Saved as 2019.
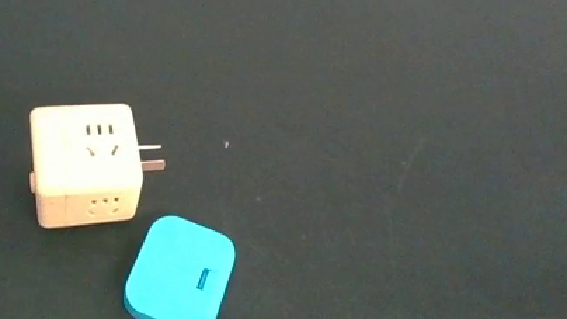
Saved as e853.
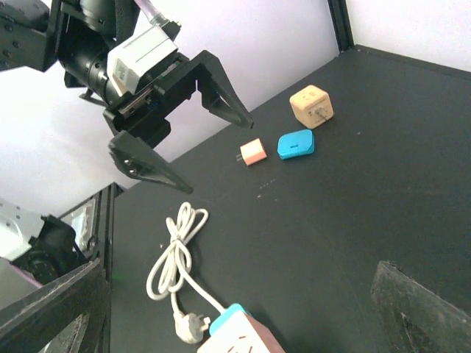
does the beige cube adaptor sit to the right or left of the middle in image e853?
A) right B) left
A)
